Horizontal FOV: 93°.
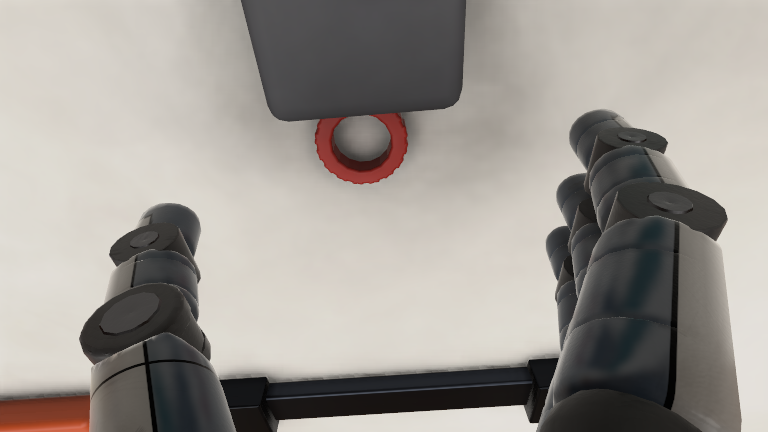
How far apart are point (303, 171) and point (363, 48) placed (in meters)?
0.096

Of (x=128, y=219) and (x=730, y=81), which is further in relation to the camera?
(x=128, y=219)

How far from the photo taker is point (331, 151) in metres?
0.167

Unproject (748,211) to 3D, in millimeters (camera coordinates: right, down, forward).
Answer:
(205, -3, 206)

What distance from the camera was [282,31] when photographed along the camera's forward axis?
96mm

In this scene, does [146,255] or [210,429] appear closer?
[210,429]

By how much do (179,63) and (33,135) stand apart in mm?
84

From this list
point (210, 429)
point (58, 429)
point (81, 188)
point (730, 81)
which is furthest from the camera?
point (58, 429)

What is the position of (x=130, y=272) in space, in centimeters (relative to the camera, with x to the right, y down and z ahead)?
(-6.9, 1.5, 9.9)

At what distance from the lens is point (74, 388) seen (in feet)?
0.940

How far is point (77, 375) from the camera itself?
27.7 cm

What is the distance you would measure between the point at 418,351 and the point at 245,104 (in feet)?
0.667

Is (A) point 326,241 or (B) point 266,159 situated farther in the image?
(A) point 326,241

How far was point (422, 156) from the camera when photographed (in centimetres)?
18.3

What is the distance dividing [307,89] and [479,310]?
194 millimetres

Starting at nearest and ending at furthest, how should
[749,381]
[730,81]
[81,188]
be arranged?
[730,81] < [81,188] < [749,381]

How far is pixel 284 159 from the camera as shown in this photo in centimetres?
18.2

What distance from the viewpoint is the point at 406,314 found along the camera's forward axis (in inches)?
9.73

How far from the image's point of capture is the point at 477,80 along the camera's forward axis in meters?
0.163

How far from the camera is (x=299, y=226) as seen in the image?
0.672 ft

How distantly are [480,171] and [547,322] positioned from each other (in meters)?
0.134

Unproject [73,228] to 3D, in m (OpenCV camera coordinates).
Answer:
(-0.172, 0.007, 0.202)

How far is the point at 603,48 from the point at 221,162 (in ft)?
0.598
